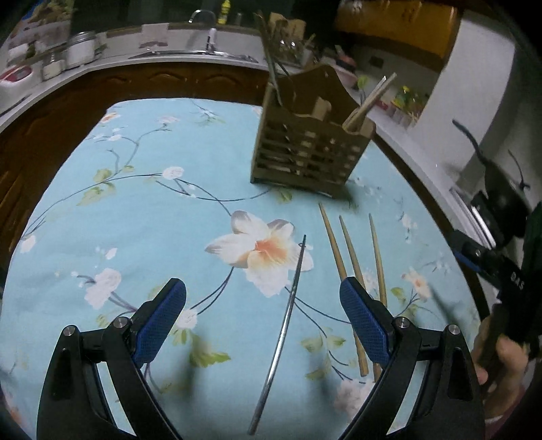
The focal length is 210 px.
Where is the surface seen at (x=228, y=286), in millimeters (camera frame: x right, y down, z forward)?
(-31, 60, 188)

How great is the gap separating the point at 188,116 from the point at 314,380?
19.45 inches

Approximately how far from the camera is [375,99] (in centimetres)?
23.6

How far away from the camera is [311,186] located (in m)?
0.303

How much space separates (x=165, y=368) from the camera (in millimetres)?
124

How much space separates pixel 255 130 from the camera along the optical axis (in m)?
0.409

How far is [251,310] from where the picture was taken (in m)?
0.178

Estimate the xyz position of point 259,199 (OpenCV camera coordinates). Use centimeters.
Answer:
(-0.2, -2.9, 27.4)

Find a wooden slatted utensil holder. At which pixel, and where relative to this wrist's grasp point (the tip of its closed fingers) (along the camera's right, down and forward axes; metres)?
(311, 152), offset (0.067, -0.126, 0.127)

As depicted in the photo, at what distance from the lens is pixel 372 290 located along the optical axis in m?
0.220

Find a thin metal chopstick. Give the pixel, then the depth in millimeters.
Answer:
(288, 312), 184 millimeters

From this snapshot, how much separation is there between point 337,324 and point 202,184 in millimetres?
234

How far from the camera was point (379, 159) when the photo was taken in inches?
19.66

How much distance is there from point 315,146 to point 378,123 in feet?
1.923

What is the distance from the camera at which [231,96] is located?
1.077m

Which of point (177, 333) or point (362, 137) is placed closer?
point (177, 333)

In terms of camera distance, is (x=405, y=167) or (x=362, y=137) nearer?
(x=362, y=137)

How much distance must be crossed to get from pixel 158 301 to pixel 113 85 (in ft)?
4.634

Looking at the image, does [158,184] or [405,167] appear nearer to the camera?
[158,184]

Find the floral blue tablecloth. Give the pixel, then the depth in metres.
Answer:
[136,203], 0.221 metres
